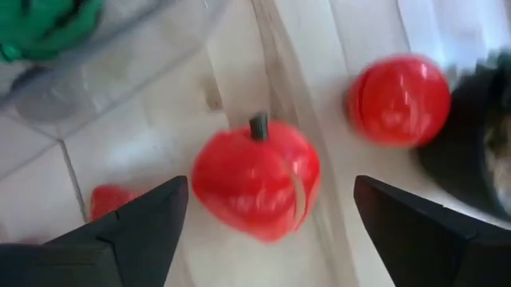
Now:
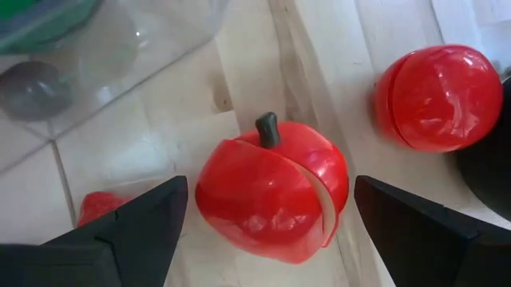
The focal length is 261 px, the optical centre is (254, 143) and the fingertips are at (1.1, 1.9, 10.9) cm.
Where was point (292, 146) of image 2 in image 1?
[275, 143]
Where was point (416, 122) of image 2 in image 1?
[381, 121]
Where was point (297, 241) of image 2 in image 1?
[277, 221]
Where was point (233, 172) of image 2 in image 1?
[227, 166]
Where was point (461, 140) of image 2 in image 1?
[418, 136]
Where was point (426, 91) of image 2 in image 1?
[389, 96]
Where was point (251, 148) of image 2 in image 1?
[241, 144]
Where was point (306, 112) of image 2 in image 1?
[287, 109]
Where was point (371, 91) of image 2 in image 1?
[345, 92]
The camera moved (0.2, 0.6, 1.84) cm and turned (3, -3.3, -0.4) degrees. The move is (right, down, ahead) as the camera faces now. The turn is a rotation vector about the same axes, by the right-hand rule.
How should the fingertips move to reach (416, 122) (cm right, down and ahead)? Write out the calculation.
Match in image 1: (381, 121)
Lens distortion: small, but the point shifts too little to triangulate reliably
Depth by eye ≈ 12.5 cm
Right of the camera = (x - centre x) × depth / focal length = (416 - 254) × 12.5 / 261 = 7.8 cm
Down from the camera = (y - centre y) × depth / focal length = (122 - 143) × 12.5 / 261 = -1.0 cm
Offset = (right, down, depth) - fingertips = (7.8, -1.0, 12.5) - (1.1, 1.9, 10.9) = (6.7, -2.9, 1.6) cm
Between the fingers? no
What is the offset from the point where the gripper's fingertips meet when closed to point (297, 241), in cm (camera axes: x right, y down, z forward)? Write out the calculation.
Match in image 1: (277, 221)
Lens distortion: small
With the camera's turn undone = (277, 221) rotated by (-3, 3.3, 0.4) degrees = (292, 237)
Parallax in x = 292 - 297 = -5 px, too small to triangulate
Depth by eye ≈ 9.1 cm
Right of the camera = (x - centre x) × depth / focal length = (297 - 254) × 9.1 / 261 = 1.5 cm
Down from the camera = (y - centre y) × depth / focal length = (241 - 143) × 9.1 / 261 = 3.4 cm
Offset = (right, down, depth) - fingertips = (1.5, 3.4, 9.1) - (1.1, 1.9, 10.9) = (0.4, 1.5, -1.8) cm
Between the fingers? yes
